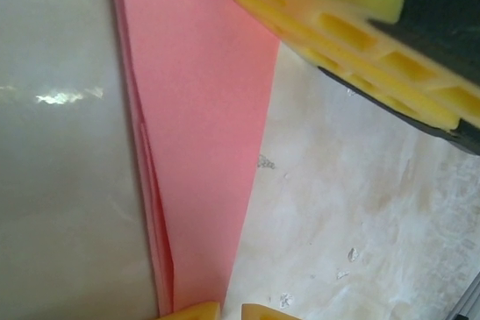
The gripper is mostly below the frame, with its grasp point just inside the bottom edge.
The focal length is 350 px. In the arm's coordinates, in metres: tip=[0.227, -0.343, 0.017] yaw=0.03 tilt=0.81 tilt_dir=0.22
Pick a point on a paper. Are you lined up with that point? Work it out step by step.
Paper: at (200, 59)
Spot straight below the gripper: (218, 312)
Error right in the picture ≈ -0.005 m
Error up in the picture ≈ 0.066 m
Picture right, in the arm's axes = (cos(yaw), sin(yaw)) = (cos(0.03), sin(0.03)) = (1.000, 0.030)
Picture up, in the arm's axes = (-sin(yaw), cos(yaw)) = (-0.030, 1.000)
Move = error right × picture right + error up × picture up = -0.005 × (1.000, 0.030) + 0.066 × (-0.030, 1.000) = (-0.007, 0.066) m
New position = tip + move = (0.227, -0.343) + (-0.007, 0.066) = (0.220, -0.277) m
Distance to move = √((-0.007)² + 0.066²) = 0.066 m
Lined up (within 0.02 m)? 0.066 ≥ 0.02, so no
